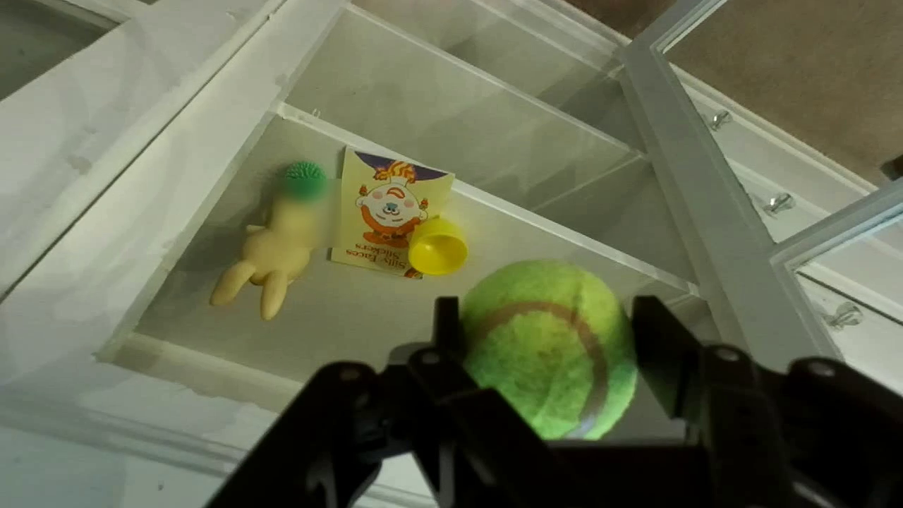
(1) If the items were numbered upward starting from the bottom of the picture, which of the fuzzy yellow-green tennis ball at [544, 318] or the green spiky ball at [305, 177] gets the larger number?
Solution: the green spiky ball
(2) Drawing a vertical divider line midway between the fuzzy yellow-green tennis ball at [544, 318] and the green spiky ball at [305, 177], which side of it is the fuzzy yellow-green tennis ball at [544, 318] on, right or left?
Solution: right
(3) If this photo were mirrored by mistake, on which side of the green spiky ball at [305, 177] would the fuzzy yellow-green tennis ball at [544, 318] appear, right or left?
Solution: left
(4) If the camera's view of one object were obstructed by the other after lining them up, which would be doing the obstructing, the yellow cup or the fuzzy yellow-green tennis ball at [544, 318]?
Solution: the fuzzy yellow-green tennis ball
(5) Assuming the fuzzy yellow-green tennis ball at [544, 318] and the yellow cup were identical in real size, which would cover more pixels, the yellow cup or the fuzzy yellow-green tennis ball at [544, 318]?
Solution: the fuzzy yellow-green tennis ball
